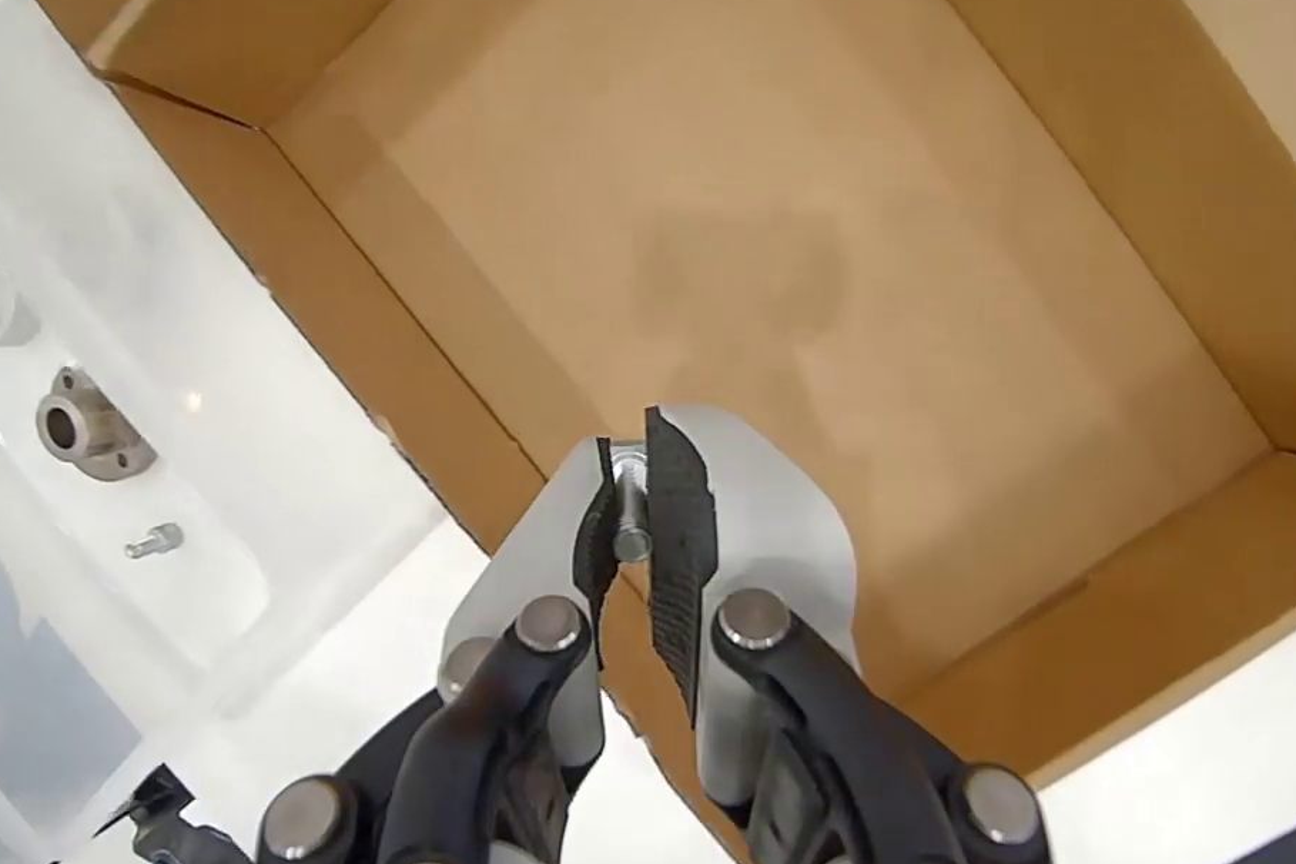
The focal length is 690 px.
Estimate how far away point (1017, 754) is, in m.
0.187
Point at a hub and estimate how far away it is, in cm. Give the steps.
Pixel: (86, 427)
Opposite edges: (49, 392), (126, 478)
Span in pixels = sqrt((126 - 49)^2 + (478 - 392)^2) = 115 px
Real span ≈ 4.6 cm
Distance = focal length * real span / span in pixels = 690 * 4.6 / 115 = 27.6 cm
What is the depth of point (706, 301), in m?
0.241
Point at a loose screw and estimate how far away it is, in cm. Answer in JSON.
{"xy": [156, 541], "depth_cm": 30.5}
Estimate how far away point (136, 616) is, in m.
0.325
